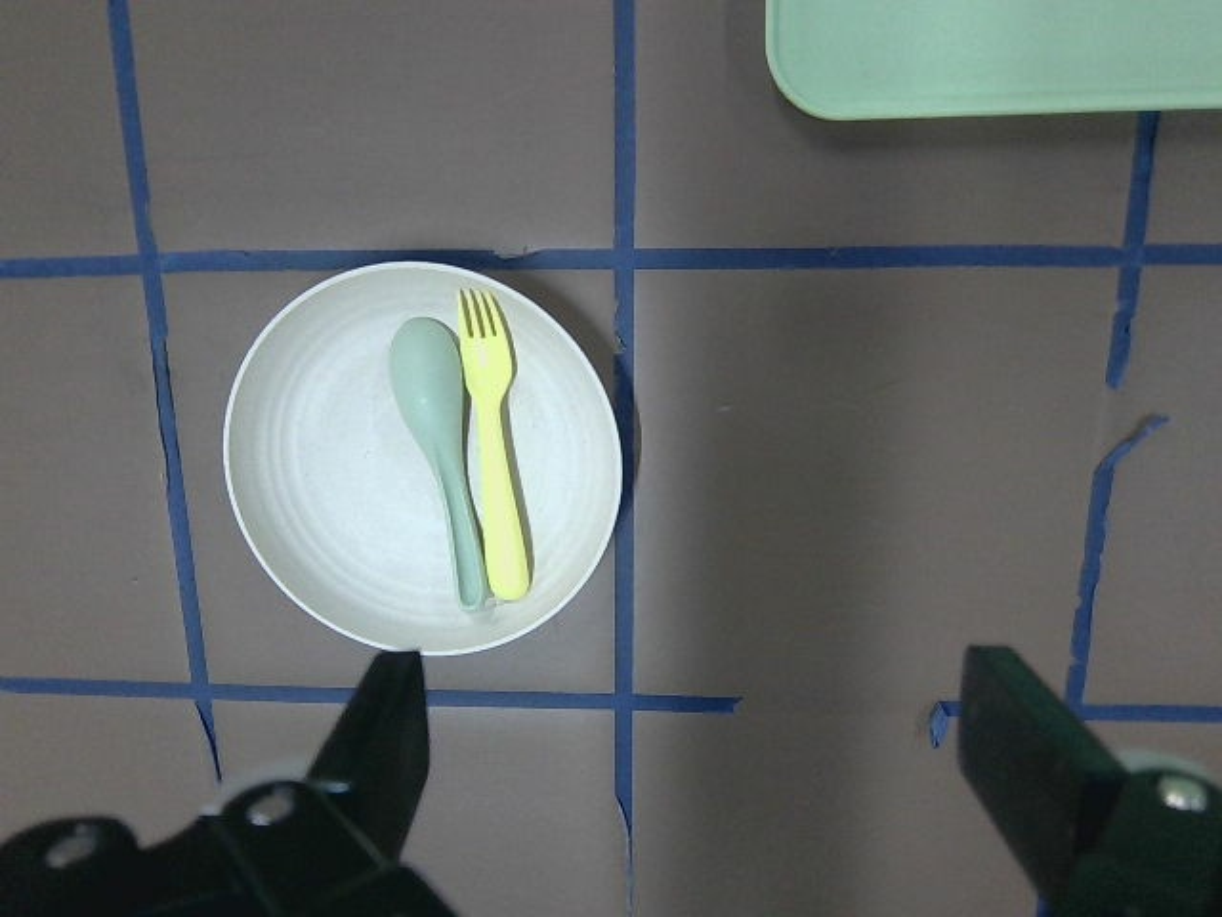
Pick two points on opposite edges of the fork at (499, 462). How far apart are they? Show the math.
Real size: about 15.5 cm
Edges: (479, 291), (515, 598)
Size in the image = sqrt((515 - 479)^2 + (598 - 291)^2) = 309 px
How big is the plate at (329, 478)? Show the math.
Real size: about 19.6 cm
Edges: (278, 315), (565, 603)
Size in the image = sqrt((565 - 278)^2 + (603 - 315)^2) = 407 px
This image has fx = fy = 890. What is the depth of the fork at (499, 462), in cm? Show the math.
Depth = focal length * real size / size in the image = 890 * 15.5 / 309 = 44.6 cm
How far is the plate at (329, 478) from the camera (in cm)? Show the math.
Depth = focal length * real size / size in the image = 890 * 19.6 / 407 = 42.9 cm
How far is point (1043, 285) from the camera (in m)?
0.421
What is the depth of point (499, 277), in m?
0.438
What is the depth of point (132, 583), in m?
0.489
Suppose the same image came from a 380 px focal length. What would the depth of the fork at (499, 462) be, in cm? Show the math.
Depth = focal length * real size / size in the image = 380 * 15.5 / 309 = 19.1 cm
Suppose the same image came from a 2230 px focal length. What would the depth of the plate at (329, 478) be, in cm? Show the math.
Depth = focal length * real size / size in the image = 2230 * 19.6 / 407 = 107.4 cm
